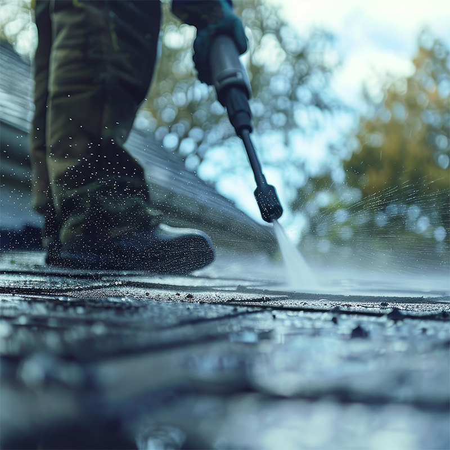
the black work boot at pixel (125, 235) observed depth (centimeters): 111
extra camera distance the point at (333, 257) compared to the pressure washer wand at pixel (241, 116) (centimeters): 25
range to the point at (126, 32) (centimeters): 114
